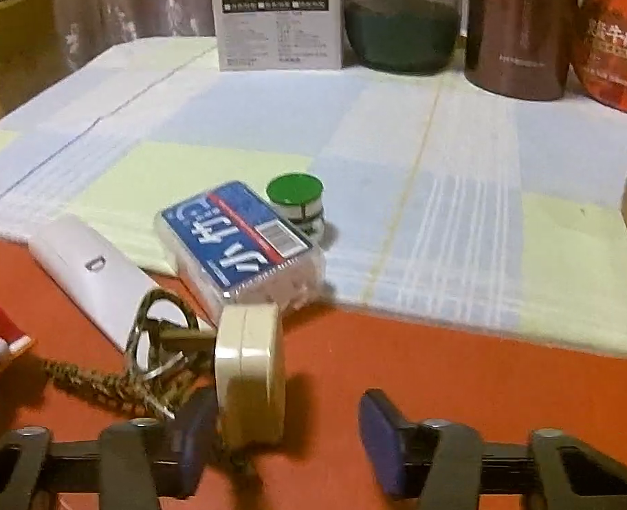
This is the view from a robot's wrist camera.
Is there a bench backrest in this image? no
Where in the image can you see the cream plastic wall plug? [251, 376]
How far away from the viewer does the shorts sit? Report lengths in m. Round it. I can't tell, because I don't see any shorts.
Camera distance of the point at [310, 450]? Report lengths in m. Round it. about 0.19 m
